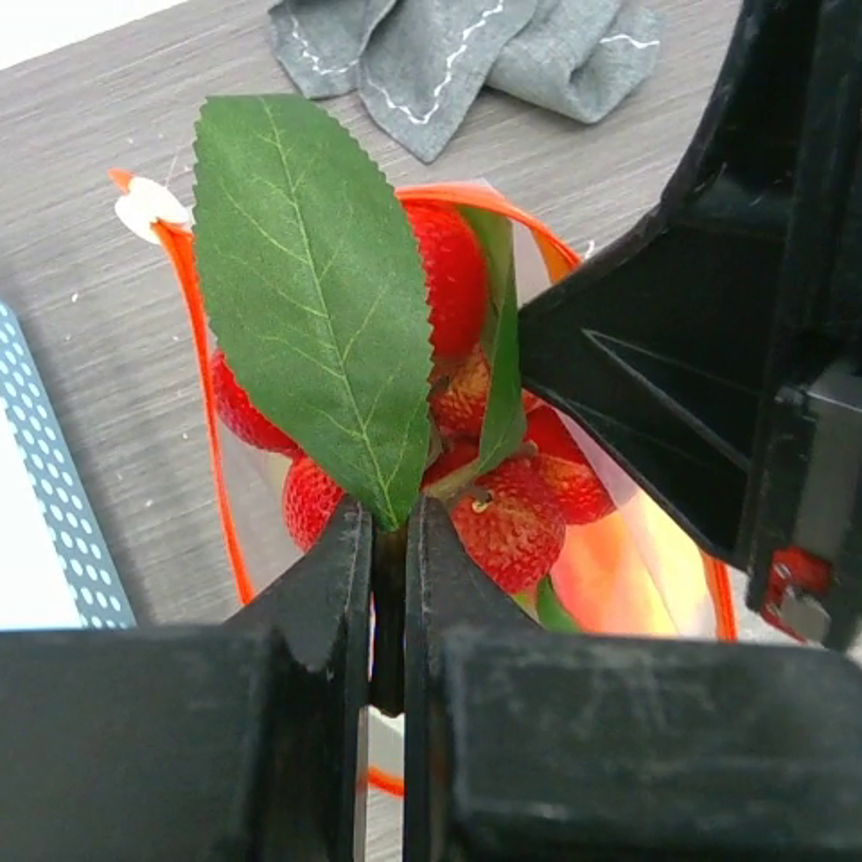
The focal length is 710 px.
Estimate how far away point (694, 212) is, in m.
0.098
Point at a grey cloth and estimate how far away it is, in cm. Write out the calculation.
Location: (419, 58)
Opposite edges: (295, 81), (642, 81)
Apparent span = 642 − 295 = 347 px
Physical span ≈ 22.2 cm
Distance from the camera = focal length × physical span ÷ apparent span = 710 × 22.2 ÷ 347 = 45.4 cm
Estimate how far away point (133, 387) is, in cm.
41.4
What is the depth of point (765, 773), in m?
0.030
